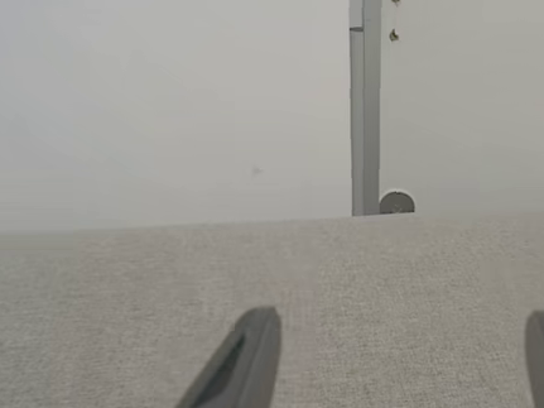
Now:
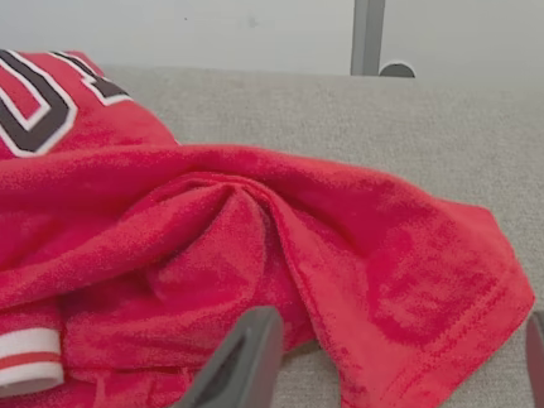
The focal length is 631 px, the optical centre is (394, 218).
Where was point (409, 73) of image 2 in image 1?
[409, 204]
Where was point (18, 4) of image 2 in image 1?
[31, 174]
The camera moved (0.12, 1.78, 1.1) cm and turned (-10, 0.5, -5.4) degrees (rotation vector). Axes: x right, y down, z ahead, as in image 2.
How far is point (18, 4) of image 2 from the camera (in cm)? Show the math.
Same point in image 1: (31, 174)
Lens distortion: too large to triangulate
Estimated depth ≈ 59.4 cm
